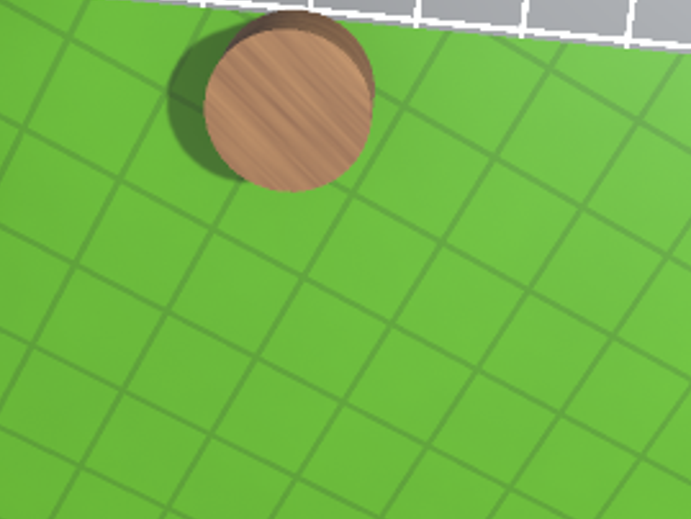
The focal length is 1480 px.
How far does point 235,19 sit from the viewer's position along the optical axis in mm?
421

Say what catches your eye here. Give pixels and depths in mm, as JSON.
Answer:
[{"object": "cylinder", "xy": [291, 101], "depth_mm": 400}]

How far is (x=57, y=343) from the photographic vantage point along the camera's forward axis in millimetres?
458

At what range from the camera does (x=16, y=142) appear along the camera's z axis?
437 mm

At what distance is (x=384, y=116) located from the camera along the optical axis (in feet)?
1.406

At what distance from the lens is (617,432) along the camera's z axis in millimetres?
460

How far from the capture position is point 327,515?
0.474 metres
